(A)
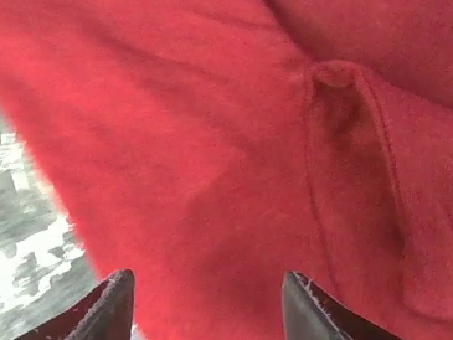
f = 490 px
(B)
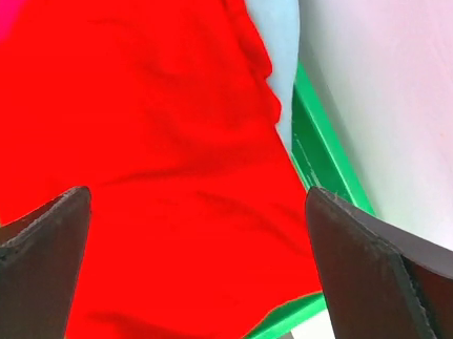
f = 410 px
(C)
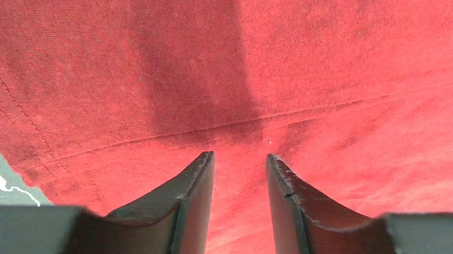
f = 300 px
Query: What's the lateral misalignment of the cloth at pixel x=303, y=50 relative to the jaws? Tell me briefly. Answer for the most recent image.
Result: 0.029 m right to line up with the cloth at pixel x=303, y=50.
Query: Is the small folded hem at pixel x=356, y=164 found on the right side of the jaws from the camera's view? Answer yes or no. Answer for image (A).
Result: Yes.
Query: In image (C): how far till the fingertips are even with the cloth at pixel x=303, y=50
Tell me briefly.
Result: Approximately 0.029 m.
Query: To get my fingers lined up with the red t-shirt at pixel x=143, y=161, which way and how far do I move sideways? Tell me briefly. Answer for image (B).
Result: 0.030 m left to line up with the red t-shirt at pixel x=143, y=161.
